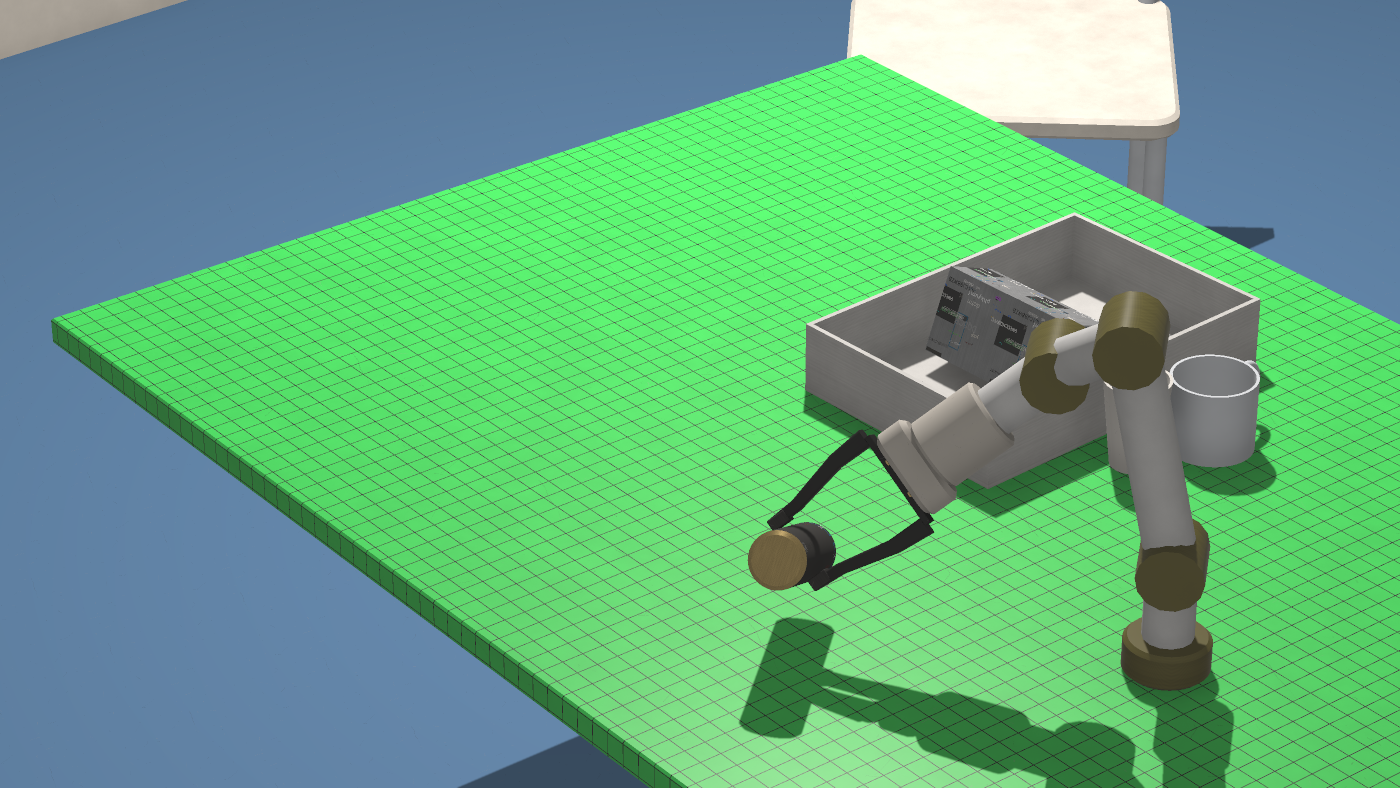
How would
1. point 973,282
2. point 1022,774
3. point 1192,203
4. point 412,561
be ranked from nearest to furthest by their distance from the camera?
point 1022,774 → point 412,561 → point 973,282 → point 1192,203

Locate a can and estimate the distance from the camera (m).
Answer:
(791, 555), 3.413 m

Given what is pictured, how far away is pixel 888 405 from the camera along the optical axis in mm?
3820

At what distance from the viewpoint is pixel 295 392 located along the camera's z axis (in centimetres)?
391.3

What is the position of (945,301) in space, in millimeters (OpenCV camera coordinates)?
(246, -93, 3918)

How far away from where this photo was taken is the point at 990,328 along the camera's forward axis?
3875mm

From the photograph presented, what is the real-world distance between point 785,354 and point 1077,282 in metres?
0.346

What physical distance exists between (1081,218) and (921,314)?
22.4cm

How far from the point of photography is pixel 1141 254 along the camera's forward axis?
403.1 cm

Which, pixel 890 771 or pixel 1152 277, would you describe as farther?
pixel 1152 277

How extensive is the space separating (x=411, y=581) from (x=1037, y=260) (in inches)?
33.13

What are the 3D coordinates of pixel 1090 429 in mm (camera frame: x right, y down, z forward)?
(381, 35, 3817)

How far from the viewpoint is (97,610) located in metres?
4.895

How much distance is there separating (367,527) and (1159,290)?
890mm

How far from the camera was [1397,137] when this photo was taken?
6.103 meters

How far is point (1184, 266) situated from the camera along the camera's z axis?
13.084ft

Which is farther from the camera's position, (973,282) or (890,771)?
(973,282)

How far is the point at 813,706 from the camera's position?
3.416 metres
